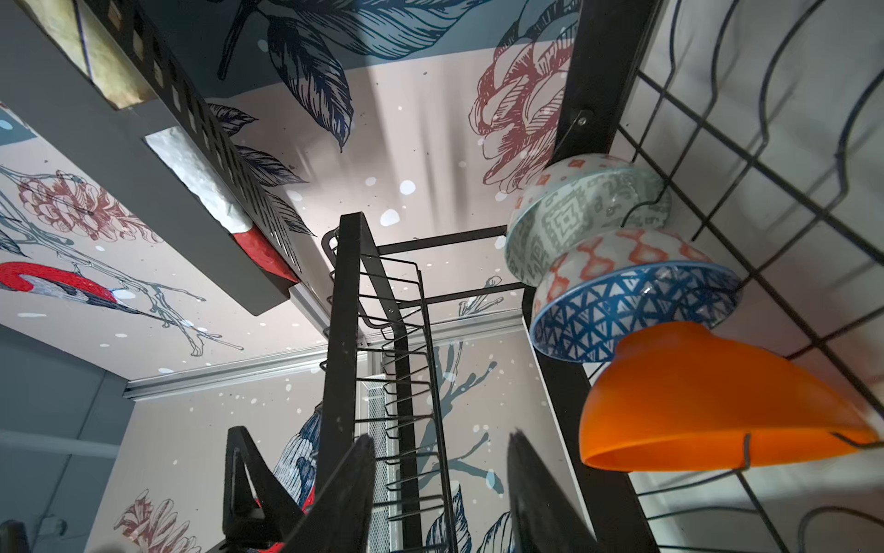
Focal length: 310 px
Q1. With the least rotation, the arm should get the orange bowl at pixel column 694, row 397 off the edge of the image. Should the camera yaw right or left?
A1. left

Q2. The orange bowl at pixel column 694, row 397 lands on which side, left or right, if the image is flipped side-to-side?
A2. left

